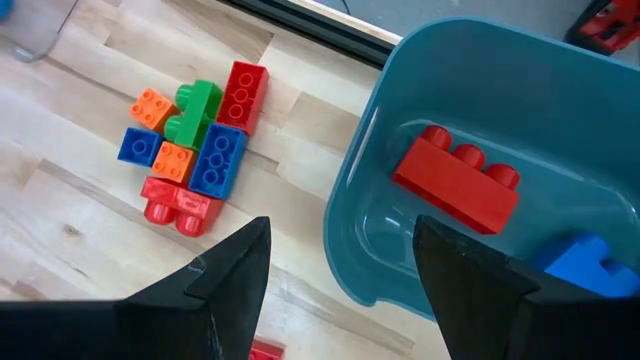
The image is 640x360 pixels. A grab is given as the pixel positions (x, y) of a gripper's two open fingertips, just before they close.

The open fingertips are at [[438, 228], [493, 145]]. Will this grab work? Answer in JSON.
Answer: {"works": true}

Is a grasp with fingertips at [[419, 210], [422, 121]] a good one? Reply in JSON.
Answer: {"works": false, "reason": "blocked"}

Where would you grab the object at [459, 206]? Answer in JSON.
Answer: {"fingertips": [[441, 225], [470, 138]]}

